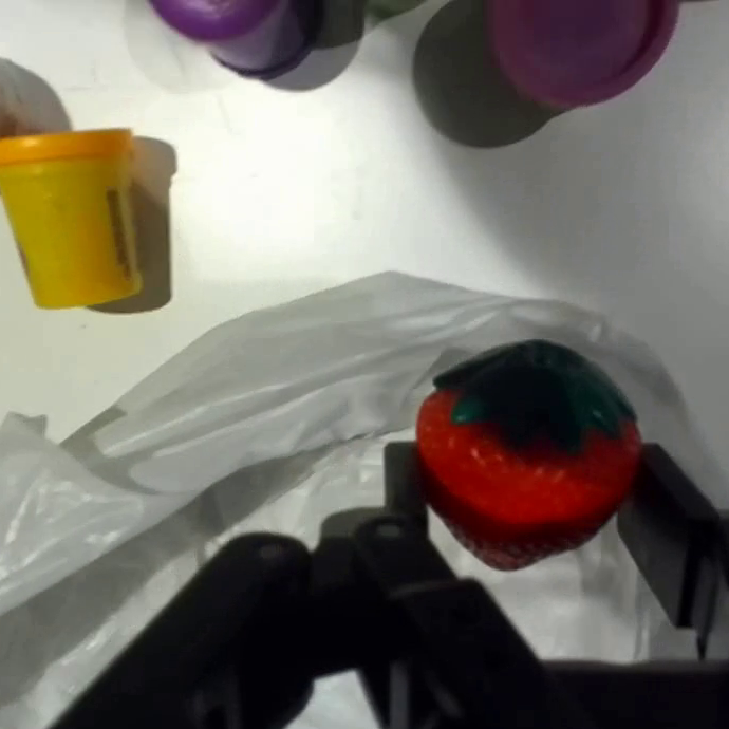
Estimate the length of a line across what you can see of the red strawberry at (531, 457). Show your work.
Physical span ≈ 4.6 cm
Edge pixels: (491, 349), (566, 551)
Apparent span = √((566 - 491)² + (551 - 349)²) = 215 px
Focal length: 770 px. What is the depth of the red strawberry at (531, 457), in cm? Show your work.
Distance from the camera = focal length · physical span / apparent span = 770 · 4.6 / 215 = 16.5 cm
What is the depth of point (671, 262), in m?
0.272
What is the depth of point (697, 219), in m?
0.268
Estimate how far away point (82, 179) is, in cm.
24.6
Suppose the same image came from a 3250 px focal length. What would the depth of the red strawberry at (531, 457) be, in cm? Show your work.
Distance from the camera = focal length · physical span / apparent span = 3250 · 4.6 / 215 = 69.5 cm
